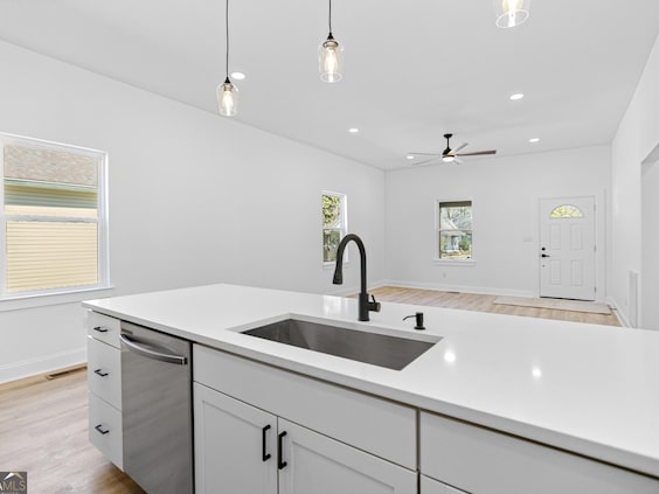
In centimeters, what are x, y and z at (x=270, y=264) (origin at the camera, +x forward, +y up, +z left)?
(564, -27, 93)

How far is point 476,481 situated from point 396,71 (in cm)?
370

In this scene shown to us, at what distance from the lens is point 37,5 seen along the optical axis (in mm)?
2588

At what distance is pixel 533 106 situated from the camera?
15.3 feet

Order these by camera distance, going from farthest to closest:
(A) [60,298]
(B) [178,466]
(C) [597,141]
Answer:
(C) [597,141] > (A) [60,298] > (B) [178,466]

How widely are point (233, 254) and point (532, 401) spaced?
4.61 metres

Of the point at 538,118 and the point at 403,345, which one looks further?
the point at 538,118

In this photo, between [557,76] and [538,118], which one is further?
[538,118]

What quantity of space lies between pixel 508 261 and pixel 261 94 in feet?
19.3

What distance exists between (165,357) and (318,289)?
17.2ft

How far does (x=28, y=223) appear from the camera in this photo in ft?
10.6

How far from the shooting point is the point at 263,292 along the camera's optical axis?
7.38 feet

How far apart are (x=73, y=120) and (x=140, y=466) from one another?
10.7 ft

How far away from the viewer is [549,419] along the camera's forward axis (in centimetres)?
70

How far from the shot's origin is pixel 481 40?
311 centimetres

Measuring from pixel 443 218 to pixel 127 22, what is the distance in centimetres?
696

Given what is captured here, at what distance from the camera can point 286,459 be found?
3.54ft

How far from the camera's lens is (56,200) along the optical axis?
3.40 m

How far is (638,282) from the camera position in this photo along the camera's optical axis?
160 inches

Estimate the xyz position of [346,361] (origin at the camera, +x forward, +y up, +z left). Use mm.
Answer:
(1026, -324, -47)

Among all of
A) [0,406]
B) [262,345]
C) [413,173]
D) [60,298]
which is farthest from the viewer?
[413,173]

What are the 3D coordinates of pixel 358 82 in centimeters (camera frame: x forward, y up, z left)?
(389, 177, -30)

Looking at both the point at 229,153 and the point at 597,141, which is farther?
the point at 597,141
